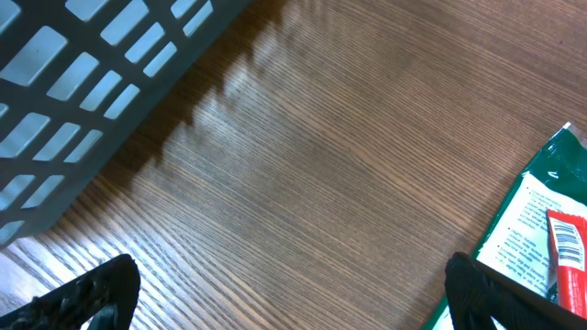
Give the horizontal offset in the image from the fingertips to the red tissue packet.
1. left by 186 millimetres 2. right by 186 millimetres
2.
Along the direction of approach, how far does the red tissue packet lie ahead of the tips?
1. 325 millimetres 2. 93 millimetres 3. 173 millimetres
2.
